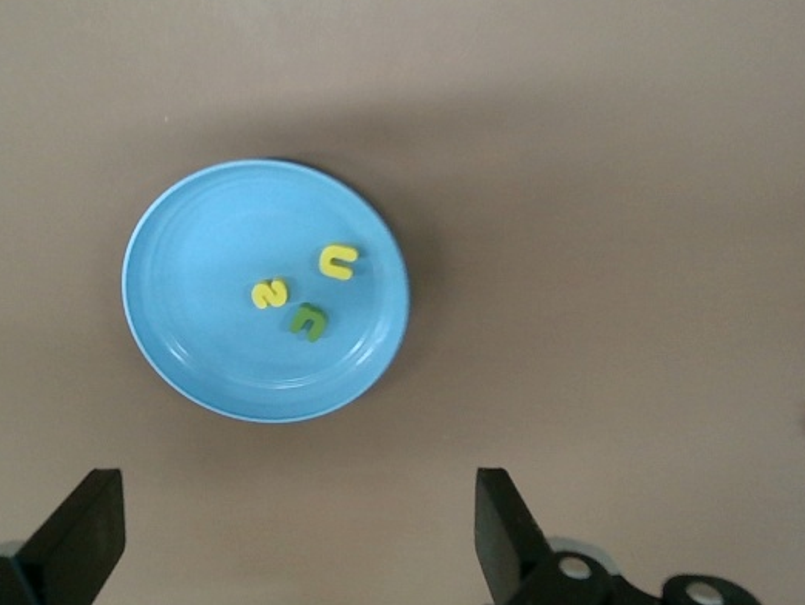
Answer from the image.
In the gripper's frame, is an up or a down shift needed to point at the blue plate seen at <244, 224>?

up

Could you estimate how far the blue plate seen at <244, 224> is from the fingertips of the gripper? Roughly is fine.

27cm

